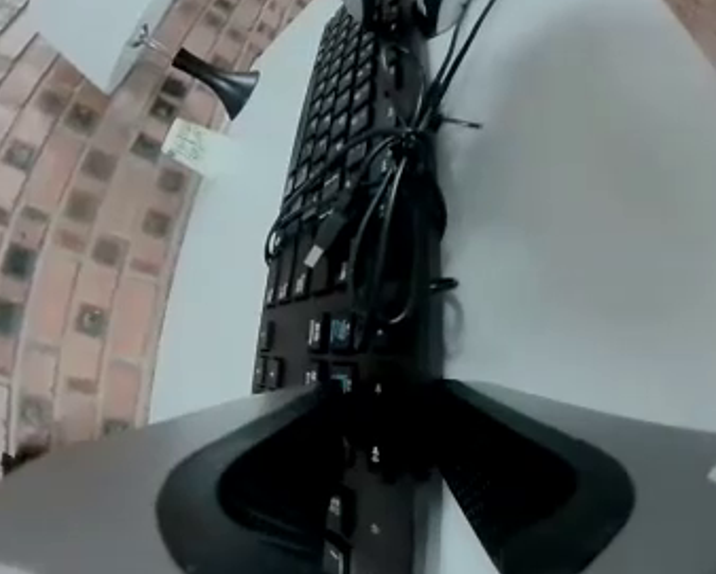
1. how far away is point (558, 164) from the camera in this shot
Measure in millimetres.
Roughly 97 millimetres from the viewpoint.
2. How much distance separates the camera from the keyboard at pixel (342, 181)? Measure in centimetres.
The keyboard at pixel (342, 181) sits about 14.2 centimetres away.
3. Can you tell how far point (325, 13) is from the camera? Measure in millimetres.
I'd estimate 321 millimetres.
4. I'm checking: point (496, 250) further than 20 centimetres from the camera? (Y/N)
N
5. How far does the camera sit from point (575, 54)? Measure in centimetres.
Roughly 9.4 centimetres from the viewpoint.
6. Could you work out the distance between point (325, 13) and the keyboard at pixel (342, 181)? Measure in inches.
Somewhere around 13.8 inches.
